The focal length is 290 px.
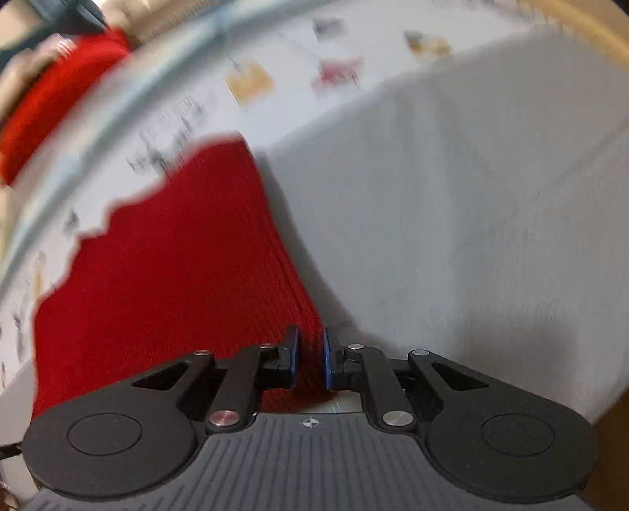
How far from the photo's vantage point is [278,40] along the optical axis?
0.405 m

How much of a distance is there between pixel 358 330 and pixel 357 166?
142 mm

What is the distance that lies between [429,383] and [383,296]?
131mm

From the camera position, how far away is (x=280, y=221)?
256 mm

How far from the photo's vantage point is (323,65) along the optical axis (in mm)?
329

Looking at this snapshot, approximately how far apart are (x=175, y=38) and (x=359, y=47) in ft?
1.883

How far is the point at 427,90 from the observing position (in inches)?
10.12

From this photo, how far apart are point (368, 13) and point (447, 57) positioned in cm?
20.9

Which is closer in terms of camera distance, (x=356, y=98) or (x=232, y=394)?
(x=232, y=394)

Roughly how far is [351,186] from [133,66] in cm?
75.4

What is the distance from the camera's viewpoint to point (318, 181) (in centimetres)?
25.8

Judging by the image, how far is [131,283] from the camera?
261mm

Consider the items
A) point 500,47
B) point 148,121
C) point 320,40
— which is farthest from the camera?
point 148,121

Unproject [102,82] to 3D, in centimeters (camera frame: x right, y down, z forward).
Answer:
(-56.5, -48.8, 52.3)

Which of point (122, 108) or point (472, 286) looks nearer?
point (472, 286)

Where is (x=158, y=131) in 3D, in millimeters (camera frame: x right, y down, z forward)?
(-264, -227, 418)

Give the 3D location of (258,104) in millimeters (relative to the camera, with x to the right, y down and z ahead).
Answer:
(-71, -208, 339)

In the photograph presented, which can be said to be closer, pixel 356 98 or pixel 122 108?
pixel 356 98

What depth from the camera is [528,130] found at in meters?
0.202

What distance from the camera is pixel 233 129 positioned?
1.099ft

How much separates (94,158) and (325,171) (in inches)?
23.58

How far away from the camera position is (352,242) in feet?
0.737

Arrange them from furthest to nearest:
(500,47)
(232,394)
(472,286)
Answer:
(500,47) → (472,286) → (232,394)
